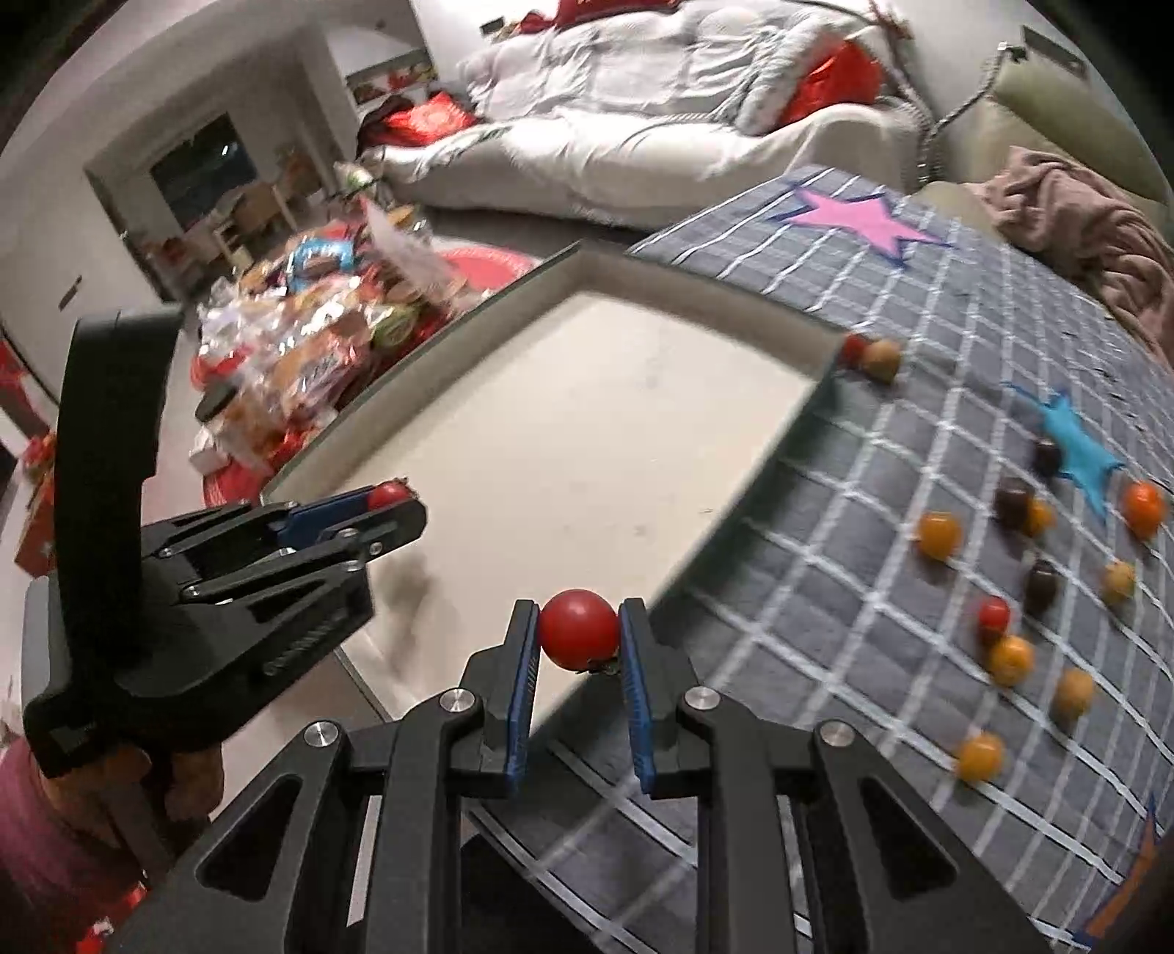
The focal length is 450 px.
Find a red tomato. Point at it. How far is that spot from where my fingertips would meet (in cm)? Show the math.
Where the fingertips would meet: at (579, 626), depth ≈ 12.9 cm
Red tomato: at (577, 624), depth ≈ 10.8 cm
Ahead = object depth - fingertip depth = 10.8 - 12.9 = -2.1 cm
Right of the fingertips ≈ -0.1 cm
Down from the fingertips ≈ -0.7 cm
Straight-line distance = sqrt(ahead^2 + right^2 + down^2) = sqrt((-2.1)^2 + (-0.1)^2 + (-0.7)^2) = 2.2 cm
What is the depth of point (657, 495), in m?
0.210
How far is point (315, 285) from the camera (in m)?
0.595
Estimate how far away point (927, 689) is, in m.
0.133
